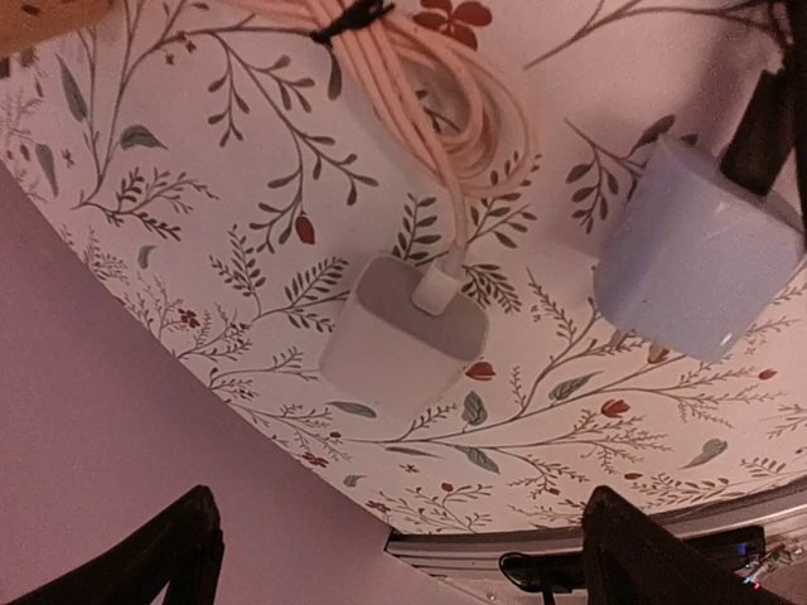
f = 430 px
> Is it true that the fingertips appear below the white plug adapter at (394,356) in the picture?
Yes.
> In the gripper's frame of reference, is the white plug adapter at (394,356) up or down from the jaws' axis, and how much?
Up by 19mm.
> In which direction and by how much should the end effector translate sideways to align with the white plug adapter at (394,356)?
Left by 2mm.
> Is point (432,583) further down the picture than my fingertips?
Yes.
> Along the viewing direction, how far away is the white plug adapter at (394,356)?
124mm.
